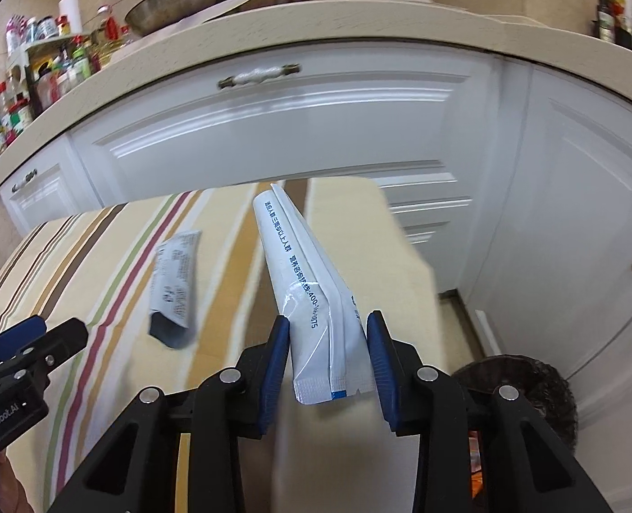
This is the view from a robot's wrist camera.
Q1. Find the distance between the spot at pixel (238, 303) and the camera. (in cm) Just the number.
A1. 18.5

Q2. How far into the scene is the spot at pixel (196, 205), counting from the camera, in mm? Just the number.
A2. 298

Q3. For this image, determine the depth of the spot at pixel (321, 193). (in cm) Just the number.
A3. 27.8

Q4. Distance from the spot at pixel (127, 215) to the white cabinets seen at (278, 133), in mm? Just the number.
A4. 257

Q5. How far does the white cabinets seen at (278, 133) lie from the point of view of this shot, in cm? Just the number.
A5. 40.0

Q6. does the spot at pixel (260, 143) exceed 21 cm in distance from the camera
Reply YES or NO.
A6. YES

